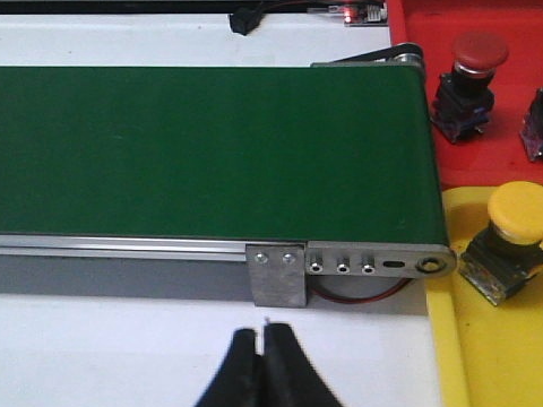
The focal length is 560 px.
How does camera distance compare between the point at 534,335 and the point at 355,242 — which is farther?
the point at 534,335

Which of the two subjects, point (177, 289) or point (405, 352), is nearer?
point (405, 352)

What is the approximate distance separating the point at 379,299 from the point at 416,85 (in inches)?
5.67

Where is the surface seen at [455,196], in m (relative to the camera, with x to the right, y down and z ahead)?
(0.120, -0.005, 0.369)

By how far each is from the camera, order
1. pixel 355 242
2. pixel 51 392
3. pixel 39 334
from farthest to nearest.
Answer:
pixel 39 334 → pixel 51 392 → pixel 355 242

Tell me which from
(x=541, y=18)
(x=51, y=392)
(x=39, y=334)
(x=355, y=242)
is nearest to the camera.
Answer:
(x=355, y=242)

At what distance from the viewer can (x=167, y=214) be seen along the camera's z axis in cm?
32.0

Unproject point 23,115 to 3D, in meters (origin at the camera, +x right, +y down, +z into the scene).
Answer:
(-0.168, -0.059, 0.378)

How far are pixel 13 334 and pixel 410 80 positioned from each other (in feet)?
1.01

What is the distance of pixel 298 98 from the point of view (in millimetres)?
374

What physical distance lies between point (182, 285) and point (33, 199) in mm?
109

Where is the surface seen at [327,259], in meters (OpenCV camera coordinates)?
(0.031, 0.031, 0.306)

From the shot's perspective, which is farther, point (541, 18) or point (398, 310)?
point (541, 18)

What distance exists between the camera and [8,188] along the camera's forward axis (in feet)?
1.11

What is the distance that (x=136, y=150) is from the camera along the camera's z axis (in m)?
0.35

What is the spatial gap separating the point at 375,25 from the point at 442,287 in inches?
11.83

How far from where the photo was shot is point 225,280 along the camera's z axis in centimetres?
37.4

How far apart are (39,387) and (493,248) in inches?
11.06

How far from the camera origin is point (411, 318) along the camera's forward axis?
13.78 inches

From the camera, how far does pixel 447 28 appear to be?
526 mm

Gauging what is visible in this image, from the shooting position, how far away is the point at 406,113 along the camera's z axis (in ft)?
1.18

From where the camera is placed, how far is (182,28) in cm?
55.1

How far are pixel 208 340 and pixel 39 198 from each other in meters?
0.14
